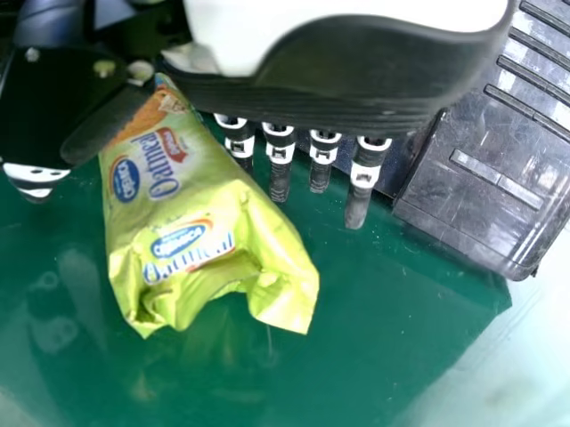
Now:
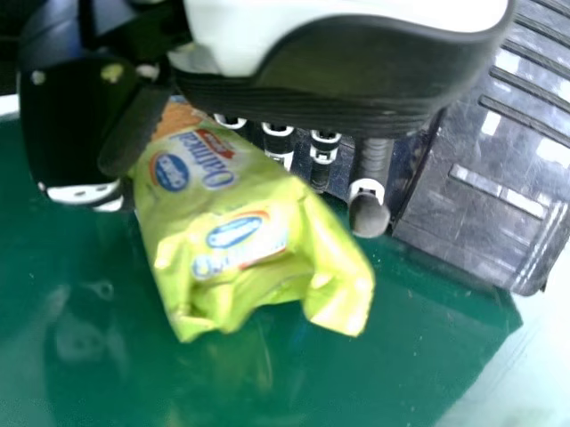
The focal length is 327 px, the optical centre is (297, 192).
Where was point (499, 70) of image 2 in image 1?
[506, 60]
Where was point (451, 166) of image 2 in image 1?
[453, 151]
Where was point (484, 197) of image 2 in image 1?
[482, 183]
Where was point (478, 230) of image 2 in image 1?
[474, 215]
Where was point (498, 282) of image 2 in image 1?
[490, 265]
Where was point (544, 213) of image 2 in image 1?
[540, 204]
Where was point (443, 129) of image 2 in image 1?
[448, 114]
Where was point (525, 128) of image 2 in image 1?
[527, 120]
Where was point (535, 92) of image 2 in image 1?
[541, 84]
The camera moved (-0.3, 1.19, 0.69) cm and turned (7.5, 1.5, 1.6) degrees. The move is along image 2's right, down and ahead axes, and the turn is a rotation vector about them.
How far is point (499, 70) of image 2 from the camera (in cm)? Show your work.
Match in image 1: (506, 60)
Lens distortion: too large to triangulate
Estimated depth ≈ 15.0 cm
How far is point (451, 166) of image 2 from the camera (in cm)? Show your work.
Match in image 1: (453, 151)
Lens distortion: too large to triangulate
Estimated depth ≈ 17.5 cm
